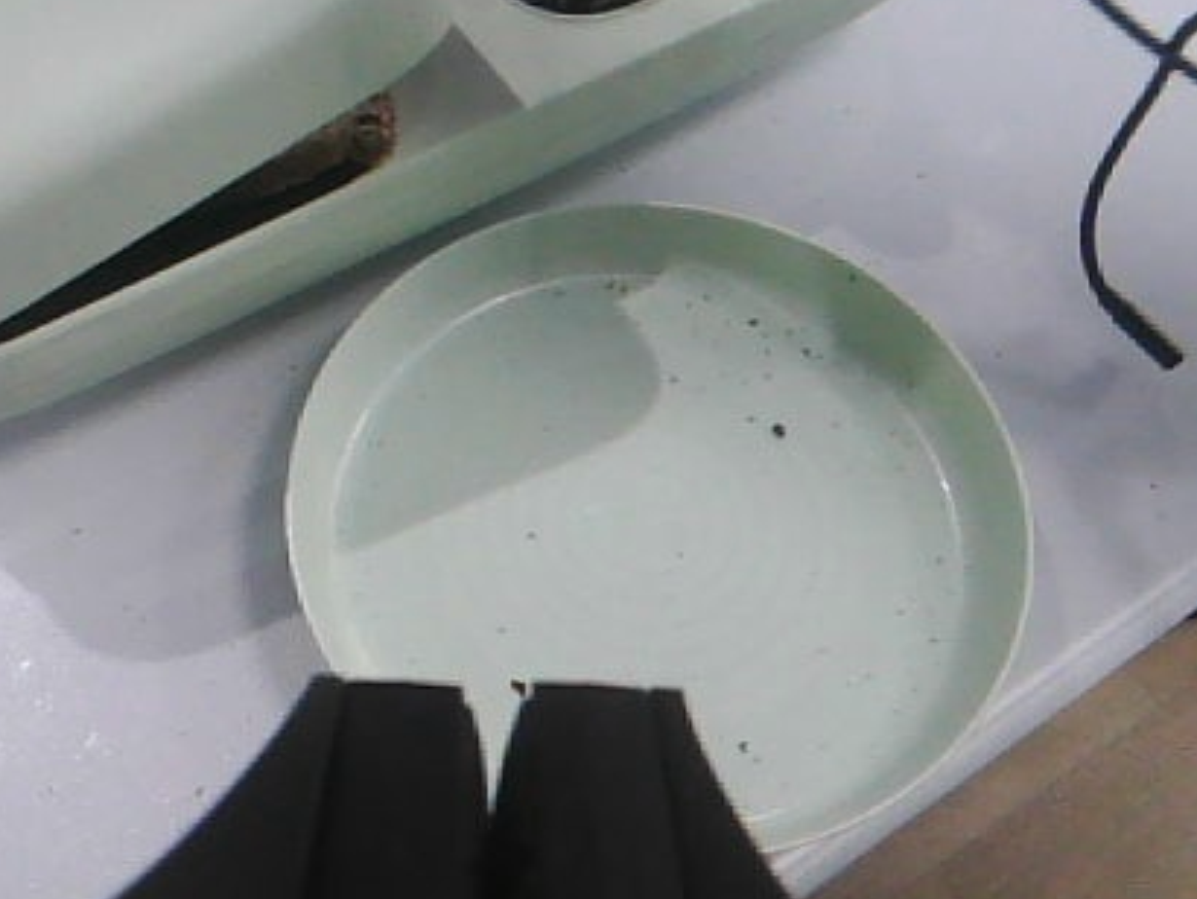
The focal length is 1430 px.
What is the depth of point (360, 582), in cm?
36.0
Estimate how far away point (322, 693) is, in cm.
11.0
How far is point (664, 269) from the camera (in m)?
0.41
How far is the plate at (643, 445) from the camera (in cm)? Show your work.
Physical span ≈ 18.4 cm
Edges: (316, 382), (1020, 624)
Span in the image = √((1020 - 316)² + (624 - 382)²) = 744 px
Depth = focal length · physical span / span in the image = 1430 · 18.4 / 744 = 35.4 cm
